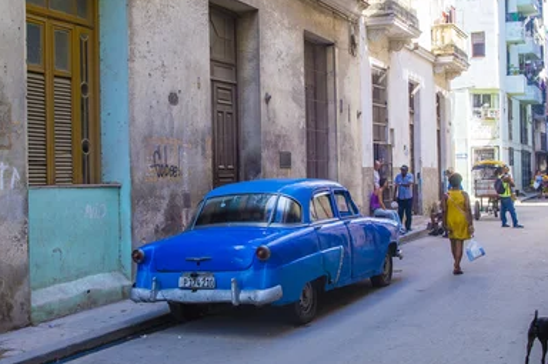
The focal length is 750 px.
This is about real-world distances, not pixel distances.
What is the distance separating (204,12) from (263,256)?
5839mm

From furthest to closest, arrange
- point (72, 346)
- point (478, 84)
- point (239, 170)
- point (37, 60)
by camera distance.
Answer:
point (478, 84) > point (239, 170) > point (37, 60) > point (72, 346)

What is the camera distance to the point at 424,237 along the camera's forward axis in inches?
728

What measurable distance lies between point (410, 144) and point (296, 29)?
9044 millimetres

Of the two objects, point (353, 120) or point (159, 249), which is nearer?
point (159, 249)

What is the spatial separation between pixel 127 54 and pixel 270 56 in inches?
193

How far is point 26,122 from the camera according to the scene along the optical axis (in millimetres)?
8545

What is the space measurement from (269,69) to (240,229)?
675cm

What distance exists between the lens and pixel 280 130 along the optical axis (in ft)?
49.1

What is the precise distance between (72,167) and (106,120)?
809 mm

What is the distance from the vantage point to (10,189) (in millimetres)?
8186

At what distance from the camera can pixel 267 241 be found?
303 inches

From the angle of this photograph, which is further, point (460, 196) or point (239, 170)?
point (239, 170)

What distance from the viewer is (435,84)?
2675cm

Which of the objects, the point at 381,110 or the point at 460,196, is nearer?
the point at 460,196

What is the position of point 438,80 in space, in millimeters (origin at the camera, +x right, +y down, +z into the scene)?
(5964, -3666, 27094)

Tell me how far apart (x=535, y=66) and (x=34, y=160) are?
50.3 m

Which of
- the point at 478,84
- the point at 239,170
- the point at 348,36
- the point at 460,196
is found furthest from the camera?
the point at 478,84

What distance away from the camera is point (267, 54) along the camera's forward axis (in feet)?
47.5

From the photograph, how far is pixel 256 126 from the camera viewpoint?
14.2 meters

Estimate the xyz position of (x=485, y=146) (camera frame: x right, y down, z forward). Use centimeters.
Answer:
(1228, -207, 4345)

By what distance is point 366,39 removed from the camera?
19.8 meters

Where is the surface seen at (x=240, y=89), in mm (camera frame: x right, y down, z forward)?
(-637, -1765, 14266)
